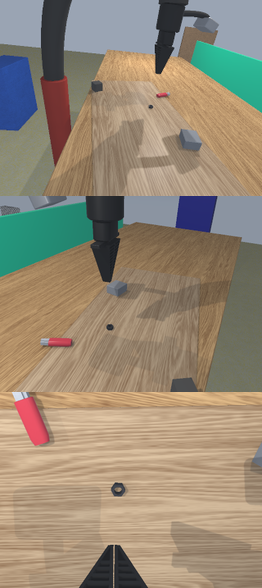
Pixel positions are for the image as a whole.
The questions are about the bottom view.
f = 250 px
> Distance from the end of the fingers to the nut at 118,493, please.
I'd put it at 0.109 meters.
